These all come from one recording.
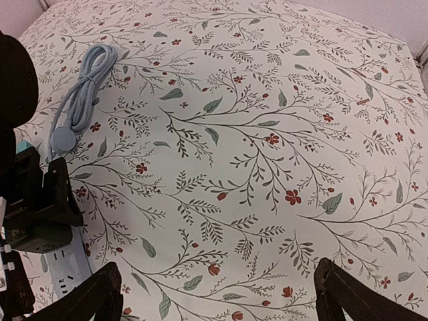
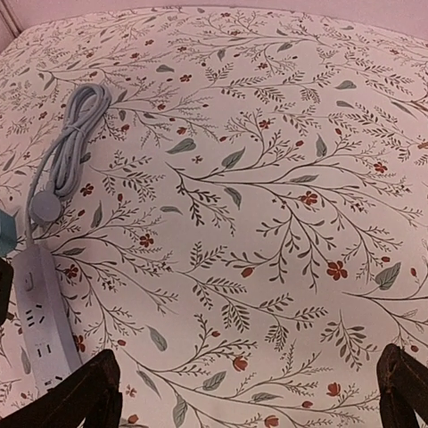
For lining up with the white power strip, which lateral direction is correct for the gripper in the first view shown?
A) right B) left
B

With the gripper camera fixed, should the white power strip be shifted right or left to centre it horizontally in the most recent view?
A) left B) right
B

